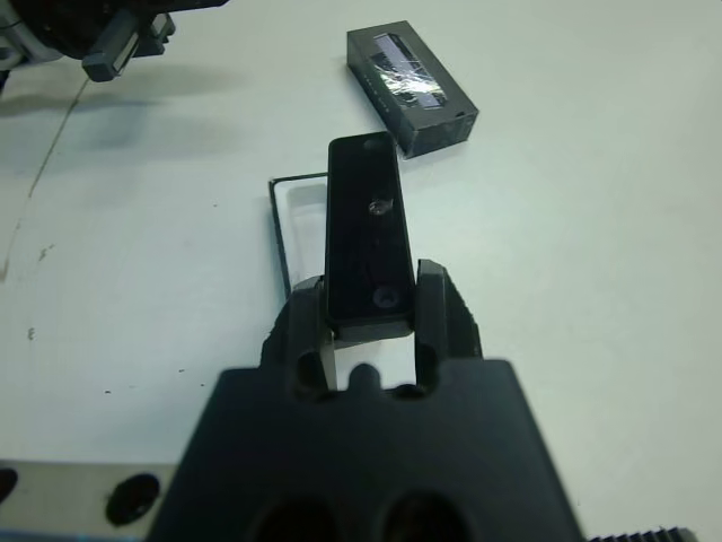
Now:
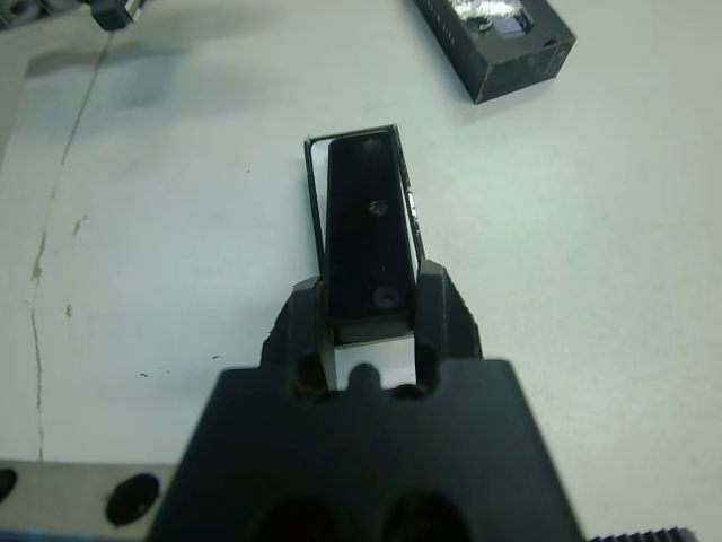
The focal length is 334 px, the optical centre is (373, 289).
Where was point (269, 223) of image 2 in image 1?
[234, 250]
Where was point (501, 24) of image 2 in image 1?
[423, 99]
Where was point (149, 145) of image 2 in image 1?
[119, 182]
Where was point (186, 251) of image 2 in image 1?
[154, 275]
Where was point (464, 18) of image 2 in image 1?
[395, 93]
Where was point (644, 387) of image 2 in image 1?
[550, 374]
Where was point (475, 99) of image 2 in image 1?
[407, 155]
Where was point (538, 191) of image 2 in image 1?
[459, 225]
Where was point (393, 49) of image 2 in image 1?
[340, 113]
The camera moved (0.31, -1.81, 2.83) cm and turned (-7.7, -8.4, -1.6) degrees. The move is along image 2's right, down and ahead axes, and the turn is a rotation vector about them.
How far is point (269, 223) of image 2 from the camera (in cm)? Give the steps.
Match in image 1: (234, 250)
Lens distortion: small
Without the rotation = (234, 250) rotated by (7.7, 8.4, 1.6) degrees = (288, 203)
Shift in y = 203 - 223 = -20 px
Pixels from centre = 203 - 289 = -86 px
Depth = (focal length · move down - pixels from centre · move ahead) / shift = (334 · (-1.81) - (-86) · 2.83) / (-20) = (-604.54 - (-243.38)) / (-20) = -361.16 / (-20) = 18.1 cm
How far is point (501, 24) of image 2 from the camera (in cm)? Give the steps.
Match in image 1: (423, 99)
Lens distortion: small
Without the rotation = (423, 99) rotated by (7.7, 8.4, 1.6) degrees = (489, 28)
Shift in x = 489 - 501 = -12 px
Pixels from centre = 489 - 373 = 116 px
Depth = (focal length · move right - pixels from centre · move ahead) / shift = (334 · 0.31 - 116 · 2.83) / (-12) = (103.54 - 328.28) / (-12) = -224.74 / (-12) = 18.7 cm
